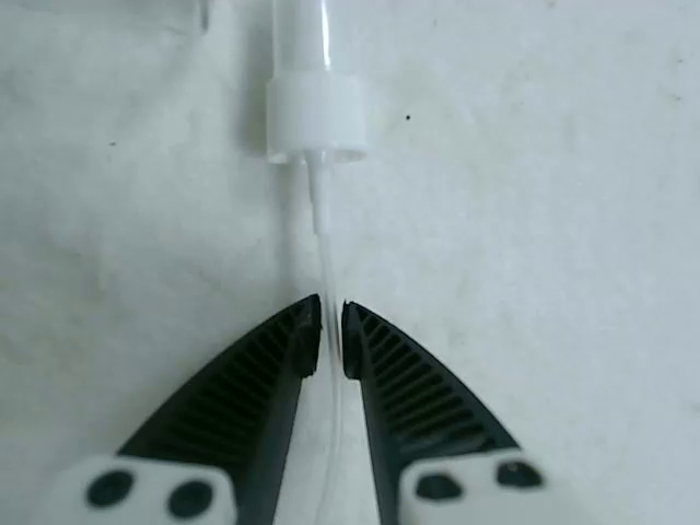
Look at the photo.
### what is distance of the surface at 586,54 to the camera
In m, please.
About 0.156 m

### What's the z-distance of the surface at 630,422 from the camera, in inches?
About 6.6 in

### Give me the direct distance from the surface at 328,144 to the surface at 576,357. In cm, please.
About 10.6 cm

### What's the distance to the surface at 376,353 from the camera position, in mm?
About 111 mm

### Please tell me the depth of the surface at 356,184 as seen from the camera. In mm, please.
About 138 mm

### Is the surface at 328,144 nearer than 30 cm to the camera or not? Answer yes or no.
Yes

